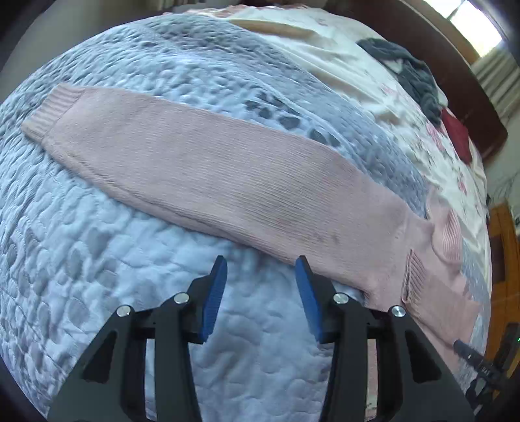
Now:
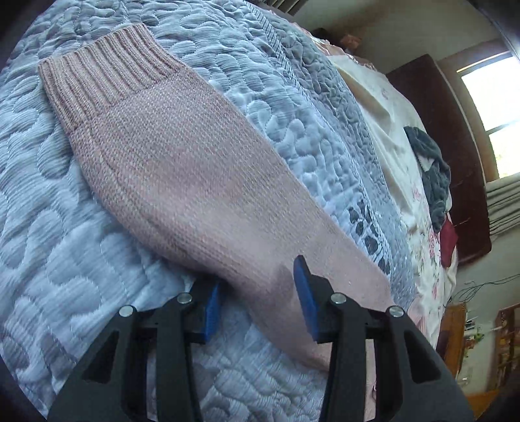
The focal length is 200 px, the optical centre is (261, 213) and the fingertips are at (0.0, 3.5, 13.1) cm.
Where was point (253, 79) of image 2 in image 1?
[128, 68]
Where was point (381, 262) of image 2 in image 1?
[313, 134]
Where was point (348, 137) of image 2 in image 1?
[251, 61]
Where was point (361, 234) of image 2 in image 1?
[270, 117]
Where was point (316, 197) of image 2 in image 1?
[197, 106]
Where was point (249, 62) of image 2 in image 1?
[126, 61]
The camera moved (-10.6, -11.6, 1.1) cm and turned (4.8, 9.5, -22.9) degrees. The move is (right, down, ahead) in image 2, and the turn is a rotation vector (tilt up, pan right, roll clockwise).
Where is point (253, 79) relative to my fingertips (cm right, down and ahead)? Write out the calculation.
Same point in image 1: (128, 68)
Lens distortion: too large to triangulate
Depth ≈ 15.5 cm
Right of the camera ≈ -0.8 cm
Down from the camera ≈ -12.5 cm
From the fingertips = (right, down, depth) − fingertips = (-0.8, -12.5, 15.5) − (0.0, 3.5, 13.1) = (-0.8, -16.0, 2.4) cm
Is that point where the fingertips would close? no
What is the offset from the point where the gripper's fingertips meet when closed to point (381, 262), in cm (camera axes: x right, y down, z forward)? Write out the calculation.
Same point in image 1: (313, 134)
Lens distortion: too large to triangulate
Depth ≈ 23.1 cm
Right of the camera ≈ 16.3 cm
Down from the camera ≈ 6.7 cm
From the fingertips = (right, down, depth) − fingertips = (16.3, 6.7, 23.1) − (0.0, 3.5, 13.1) = (16.3, 3.2, 10.0) cm
Is that point where the fingertips would close? no
